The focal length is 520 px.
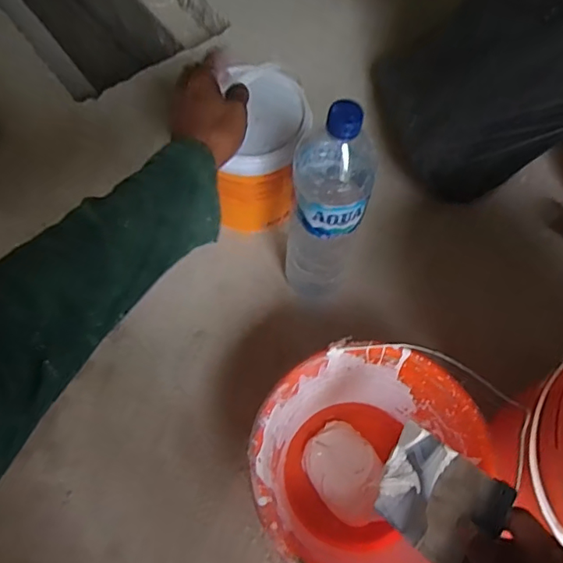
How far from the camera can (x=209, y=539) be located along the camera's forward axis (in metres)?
0.60

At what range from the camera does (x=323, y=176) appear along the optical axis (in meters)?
0.52

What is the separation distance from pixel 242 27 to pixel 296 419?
2.331 ft

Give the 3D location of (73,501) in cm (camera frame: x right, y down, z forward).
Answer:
(-25.4, 27.0, 61.6)

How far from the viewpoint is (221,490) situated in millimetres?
621

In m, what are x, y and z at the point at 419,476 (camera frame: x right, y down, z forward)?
(0.116, 0.164, 0.424)

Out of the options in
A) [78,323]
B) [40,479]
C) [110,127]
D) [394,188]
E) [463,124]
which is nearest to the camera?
[78,323]

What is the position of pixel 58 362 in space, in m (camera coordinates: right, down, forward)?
(-0.148, 0.055, 0.343)

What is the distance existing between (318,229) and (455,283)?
306mm

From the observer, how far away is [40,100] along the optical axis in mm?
878

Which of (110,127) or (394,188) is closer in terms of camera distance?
(394,188)

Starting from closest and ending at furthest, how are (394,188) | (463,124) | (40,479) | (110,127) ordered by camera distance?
1. (40,479)
2. (463,124)
3. (394,188)
4. (110,127)

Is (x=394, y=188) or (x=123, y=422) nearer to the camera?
(x=123, y=422)

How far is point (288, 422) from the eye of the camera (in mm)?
571

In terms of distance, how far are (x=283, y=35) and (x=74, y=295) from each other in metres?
0.74

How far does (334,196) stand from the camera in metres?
0.52

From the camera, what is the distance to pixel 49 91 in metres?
0.89

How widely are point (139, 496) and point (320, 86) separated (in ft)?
2.27

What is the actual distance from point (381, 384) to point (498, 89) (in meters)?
0.40

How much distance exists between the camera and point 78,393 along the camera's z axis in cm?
66.9

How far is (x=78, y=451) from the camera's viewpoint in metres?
0.64

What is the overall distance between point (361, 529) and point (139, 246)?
0.43 meters

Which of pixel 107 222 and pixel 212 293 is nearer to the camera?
pixel 107 222
